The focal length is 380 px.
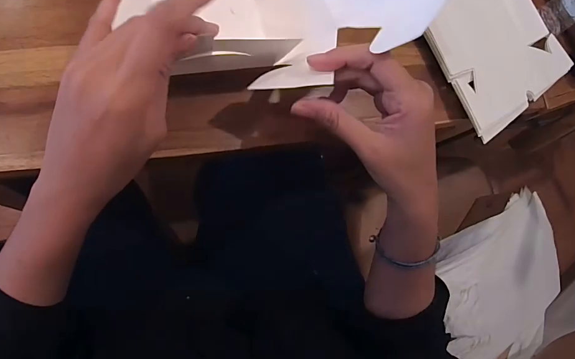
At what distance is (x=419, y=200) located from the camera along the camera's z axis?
28.8cm

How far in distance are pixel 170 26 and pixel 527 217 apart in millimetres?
745

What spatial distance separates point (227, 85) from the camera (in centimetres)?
29.8

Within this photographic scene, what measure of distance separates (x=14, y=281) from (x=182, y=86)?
20.1cm

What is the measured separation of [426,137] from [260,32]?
0.576ft

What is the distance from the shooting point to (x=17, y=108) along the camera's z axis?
0.804ft

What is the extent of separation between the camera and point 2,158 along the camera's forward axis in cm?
23.7

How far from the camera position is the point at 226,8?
1.037 ft

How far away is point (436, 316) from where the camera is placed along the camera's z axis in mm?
507

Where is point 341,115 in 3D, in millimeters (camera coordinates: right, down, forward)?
(39, -44, 267)

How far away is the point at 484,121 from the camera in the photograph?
0.380 meters

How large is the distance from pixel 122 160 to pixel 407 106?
0.184 meters

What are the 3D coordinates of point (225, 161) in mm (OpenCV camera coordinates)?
(-95, -27, 582)

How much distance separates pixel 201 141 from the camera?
0.293 m

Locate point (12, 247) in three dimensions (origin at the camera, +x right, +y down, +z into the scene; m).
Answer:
(-0.192, 0.058, 0.220)

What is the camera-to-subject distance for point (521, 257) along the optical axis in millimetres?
636
